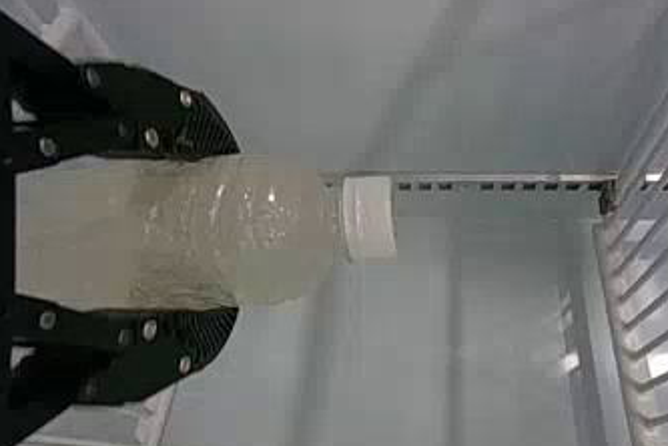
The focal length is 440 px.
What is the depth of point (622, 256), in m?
0.269
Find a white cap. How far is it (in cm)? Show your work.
Position in the image: (366, 217)
Endpoints: (344, 220), (392, 217)
Size in the image = √((392 - 344)² + (220 - 217)²) = 48 px
True size ≈ 1.5 cm
Distance from the camera = focal length · true size / size in the image = 440 · 1.5 / 48 = 13.8 cm
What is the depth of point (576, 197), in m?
0.297
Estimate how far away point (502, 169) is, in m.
0.286
